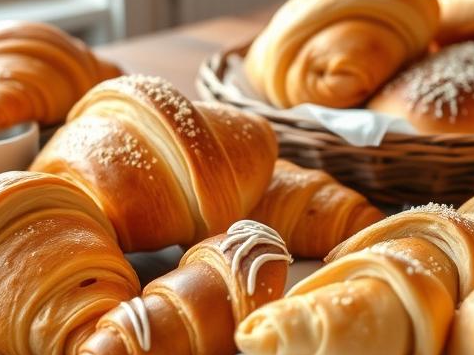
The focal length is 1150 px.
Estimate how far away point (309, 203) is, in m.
0.845
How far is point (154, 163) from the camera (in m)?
0.805
